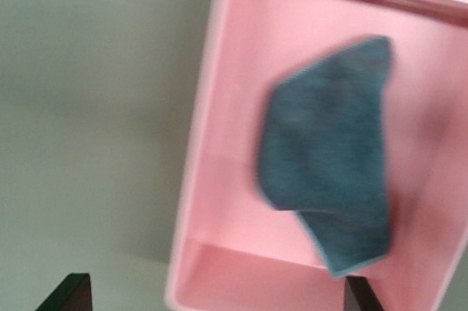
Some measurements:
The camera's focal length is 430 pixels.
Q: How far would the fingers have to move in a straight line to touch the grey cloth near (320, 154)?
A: ~0.277 m
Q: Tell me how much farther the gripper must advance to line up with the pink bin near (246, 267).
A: ~0.298 m
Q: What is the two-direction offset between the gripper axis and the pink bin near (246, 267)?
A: 0.009 m to the right, then 0.128 m down
